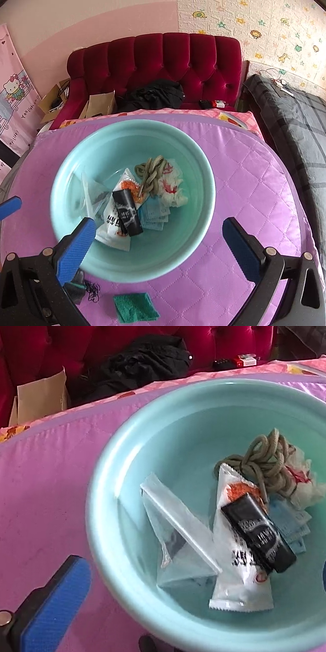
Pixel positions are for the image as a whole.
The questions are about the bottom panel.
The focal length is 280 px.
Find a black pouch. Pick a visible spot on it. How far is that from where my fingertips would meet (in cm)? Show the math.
Where the fingertips would meet: pixel (204, 550), depth: about 13.1 cm
Black pouch: pixel (258, 531), depth: about 23.2 cm
Forward = object depth - fingertip depth = 23.2 - 13.1 = 10.1 cm
Right of the fingertips: about 4.6 cm
Down from the fingertips: about 1.1 cm
Straight-line distance = sqrt(forward^2 + right^2 + down^2) = sqrt(10.1^2 + 4.6^2 + 1.1^2) = 11.2 cm
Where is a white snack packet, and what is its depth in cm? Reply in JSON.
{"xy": [242, 572], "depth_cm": 22.2}
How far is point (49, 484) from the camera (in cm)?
32.6
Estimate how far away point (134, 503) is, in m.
0.260
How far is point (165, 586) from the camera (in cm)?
23.4
